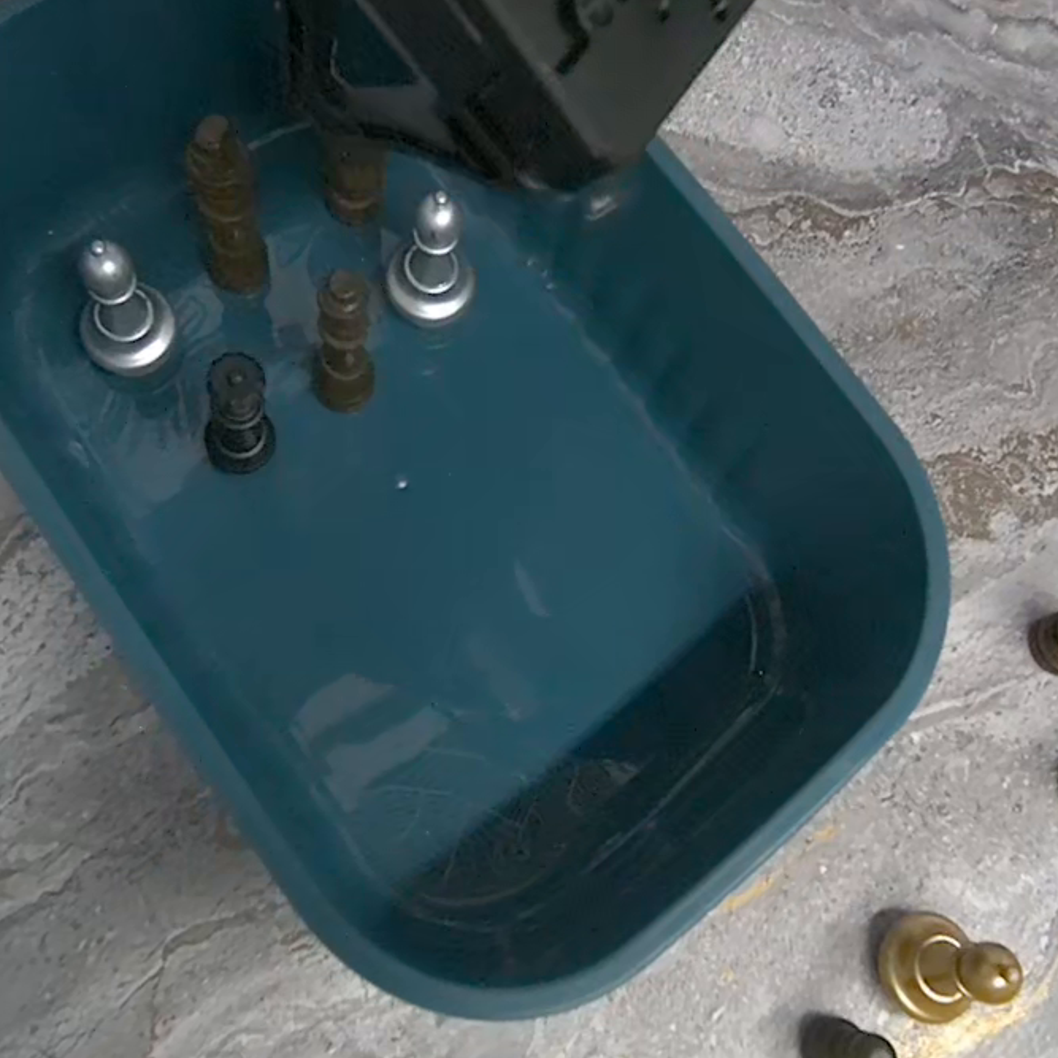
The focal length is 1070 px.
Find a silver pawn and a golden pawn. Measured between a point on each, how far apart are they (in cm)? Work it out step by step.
Silver pawn: at (127, 324), depth ~ 27.6 cm
Golden pawn: at (943, 971), depth ~ 25.8 cm
Gap across the image ~ 25.4 cm
Depth gap = 27.6 - 25.8 = 1.8 cm
Straight-line distance = sqrt(gap across the image**2 + depth gap**2) = sqrt(25.4**2 + 1.8**2) = 25.5 cm
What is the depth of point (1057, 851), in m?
0.286
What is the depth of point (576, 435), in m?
0.299
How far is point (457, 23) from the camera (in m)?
0.154
